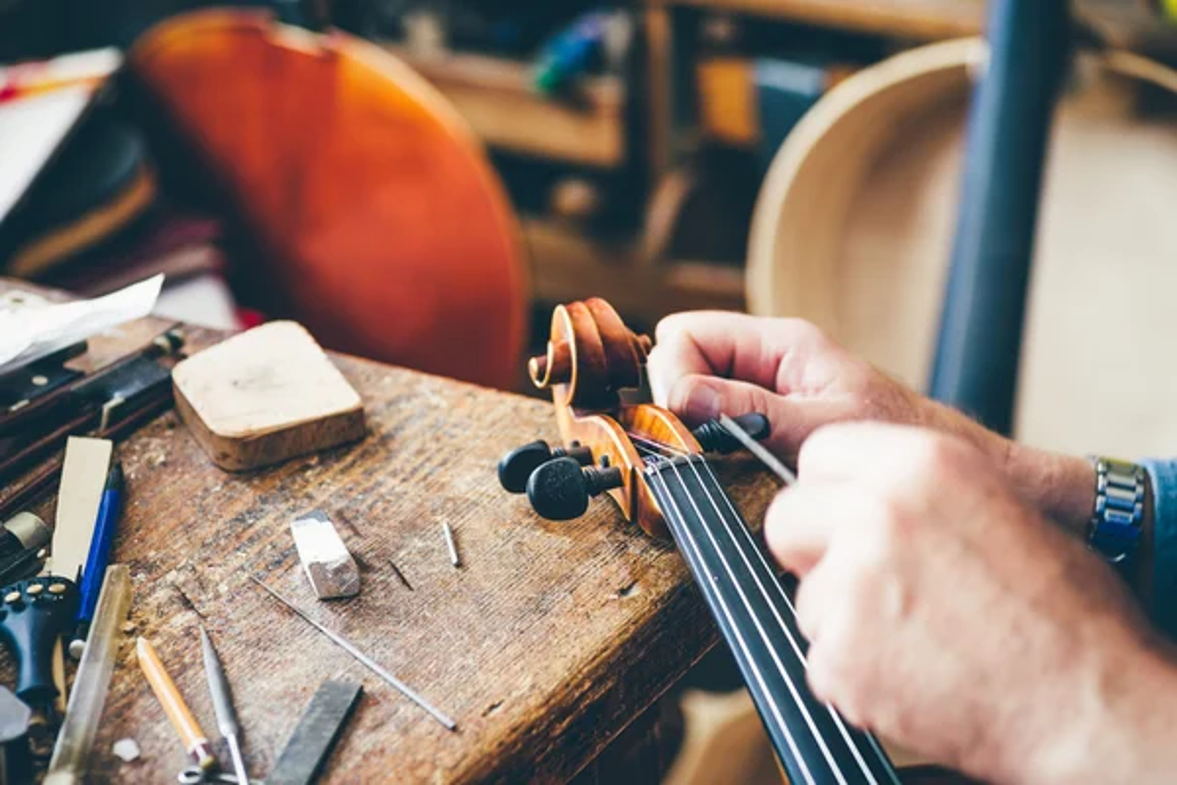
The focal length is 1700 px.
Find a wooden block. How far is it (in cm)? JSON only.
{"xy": [265, 399], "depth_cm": 81.5}
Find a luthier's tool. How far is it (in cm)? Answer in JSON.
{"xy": [363, 660], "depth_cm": 69.2}
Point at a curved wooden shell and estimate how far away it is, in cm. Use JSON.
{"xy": [350, 191], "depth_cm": 134.5}
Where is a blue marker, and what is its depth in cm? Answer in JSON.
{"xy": [99, 556], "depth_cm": 74.1}
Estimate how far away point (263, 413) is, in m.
0.804
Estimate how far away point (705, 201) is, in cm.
180.8
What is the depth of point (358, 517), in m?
0.770
